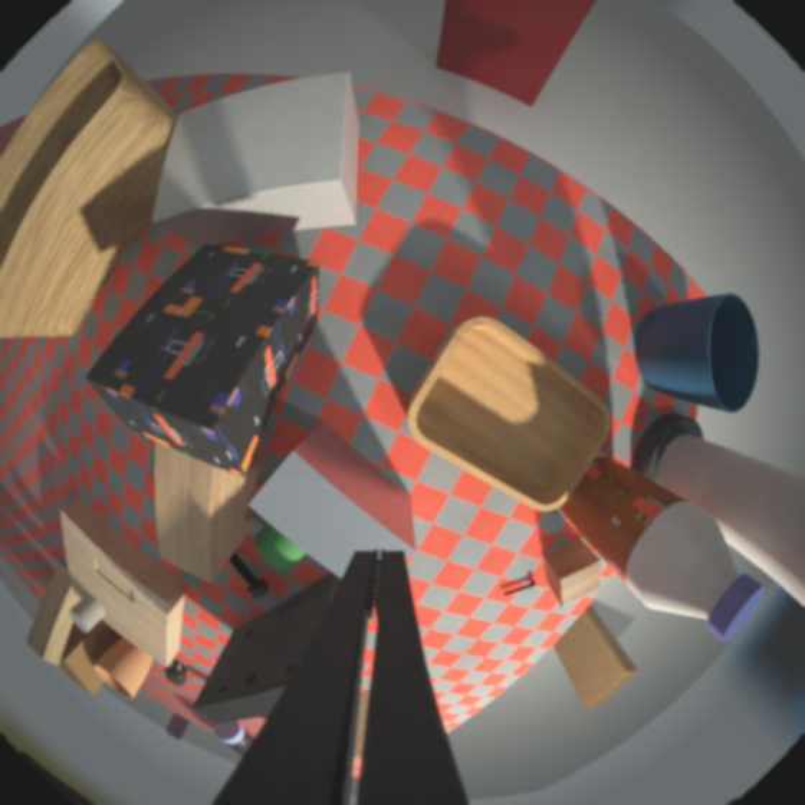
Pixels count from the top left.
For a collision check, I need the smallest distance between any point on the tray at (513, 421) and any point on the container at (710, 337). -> About 5 cm.
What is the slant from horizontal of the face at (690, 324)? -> About 89 degrees.
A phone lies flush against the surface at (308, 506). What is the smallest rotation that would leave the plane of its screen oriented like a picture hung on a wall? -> About 90 degrees.
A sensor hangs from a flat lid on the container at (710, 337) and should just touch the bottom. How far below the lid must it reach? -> About 8 cm.
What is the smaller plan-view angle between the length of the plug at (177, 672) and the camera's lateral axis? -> About 66 degrees.
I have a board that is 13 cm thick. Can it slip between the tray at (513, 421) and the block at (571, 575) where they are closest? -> No.
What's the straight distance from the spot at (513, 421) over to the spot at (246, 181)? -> About 22 cm.
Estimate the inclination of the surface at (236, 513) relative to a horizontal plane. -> About 90 degrees.
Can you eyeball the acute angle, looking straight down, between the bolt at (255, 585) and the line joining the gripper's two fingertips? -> About 63 degrees.
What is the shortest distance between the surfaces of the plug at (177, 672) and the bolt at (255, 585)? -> About 23 cm.
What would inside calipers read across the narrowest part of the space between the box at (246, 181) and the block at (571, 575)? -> About 29 cm.
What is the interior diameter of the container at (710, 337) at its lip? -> About 8 cm.
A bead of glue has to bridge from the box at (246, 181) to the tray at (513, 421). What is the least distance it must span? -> About 10 cm.
